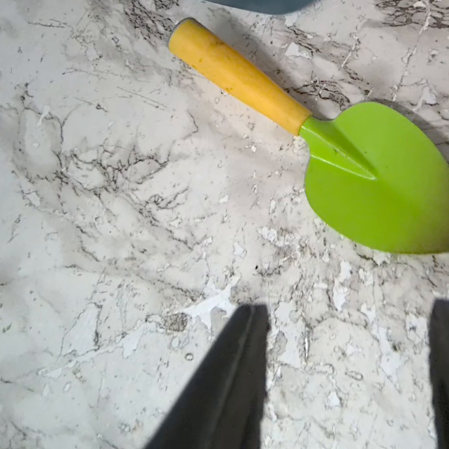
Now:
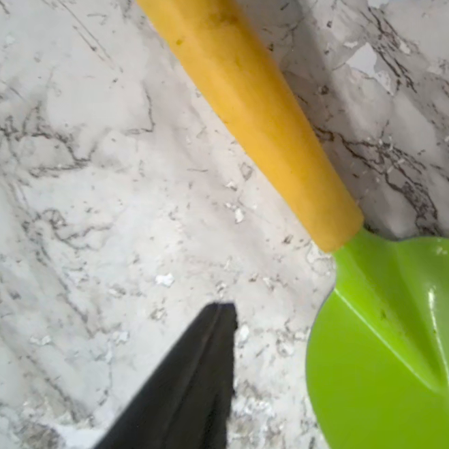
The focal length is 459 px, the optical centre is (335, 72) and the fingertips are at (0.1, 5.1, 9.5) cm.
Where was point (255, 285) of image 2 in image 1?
[271, 177]
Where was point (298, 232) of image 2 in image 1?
[285, 140]
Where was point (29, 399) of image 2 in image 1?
[164, 303]
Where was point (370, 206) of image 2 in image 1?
[316, 111]
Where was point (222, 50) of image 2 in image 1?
[221, 55]
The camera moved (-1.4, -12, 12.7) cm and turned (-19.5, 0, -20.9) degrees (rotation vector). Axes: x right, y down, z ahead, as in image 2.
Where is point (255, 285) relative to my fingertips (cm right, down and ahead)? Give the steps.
Match in image 1: (271, 177)
Lens distortion: small
Without the rotation = (271, 177) rotated by (19.5, 0, 20.9) degrees = (267, -7)
Parallax in y = -7 − 285 = -292 px
Pixels from centre = -7 − 72 = -79 px
Depth = (focal length × move down − pixels from centre × move ahead) ÷ parallax = (459 × (-12) − (-79) × 12.7) ÷ (-292) = (-5508 − (-1003.3)) ÷ (-292) = -4504.7 ÷ (-292) = 15.4 cm
Right of the camera ≈ -2.7 cm
Down from the camera ≈ 6.7 cm
From the fingertips = (right, down, depth) − fingertips = (-2.7, 6.7, 15.4) − (0.1, 5.1, 9.5) = (-2.8, 1.6, 5.9) cm
Is that point where the fingertips would close? no
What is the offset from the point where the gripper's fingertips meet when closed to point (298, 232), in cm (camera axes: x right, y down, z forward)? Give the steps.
Match in image 1: (285, 140)
Lens distortion: small
Without the rotation = (285, 140) rotated by (19.5, 0, 20.9) degrees = (292, -37)
Parallax in y = -37 − 232 = -269 px
Pixels from centre = -37 − 72 = -109 px
Depth = (focal length × move down − pixels from centre × move ahead) ÷ parallax = (459 × (-12) − (-109) × 12.7) ÷ (-269) = (-5508 − (-1384.3)) ÷ (-269) = -4123.7 ÷ (-269) = 15.3 cm
Right of the camera ≈ -1.3 cm
Down from the camera ≈ 5.0 cm
From the fingertips = (right, down, depth) − fingertips = (-1.3, 5.0, 15.3) − (0.1, 5.1, 9.5) = (-1.4, -0.1, 5.8) cm
Is that point where the fingertips would close? no
